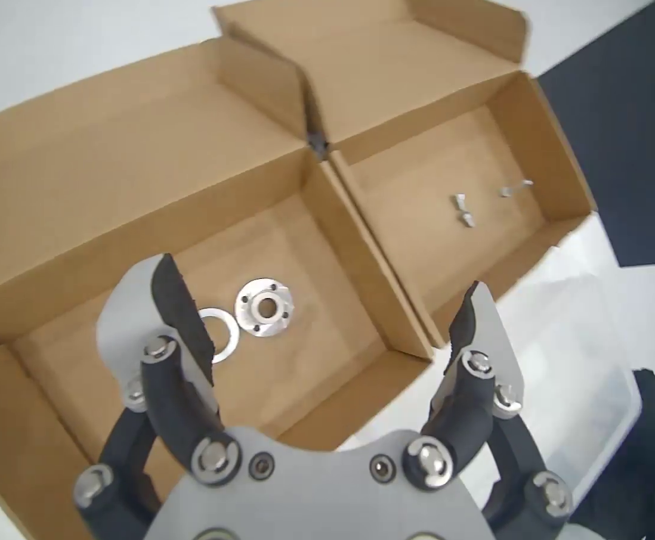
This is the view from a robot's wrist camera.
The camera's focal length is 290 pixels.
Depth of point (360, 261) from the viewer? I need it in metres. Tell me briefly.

Relative to the camera, point (360, 261) sits at a depth of 0.280 metres.

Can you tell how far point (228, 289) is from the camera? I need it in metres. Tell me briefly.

The depth of point (228, 289) is 0.273 metres.

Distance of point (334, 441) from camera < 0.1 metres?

no

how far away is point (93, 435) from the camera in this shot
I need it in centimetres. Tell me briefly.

Point (93, 435) has a depth from the camera of 22.3 centimetres.

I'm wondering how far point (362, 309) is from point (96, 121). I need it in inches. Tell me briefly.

Going straight from point (96, 121) to point (362, 309) covers 14.4 inches.

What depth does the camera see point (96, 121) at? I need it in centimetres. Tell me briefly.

From the viewpoint of this photo, point (96, 121) is 29.9 centimetres away.

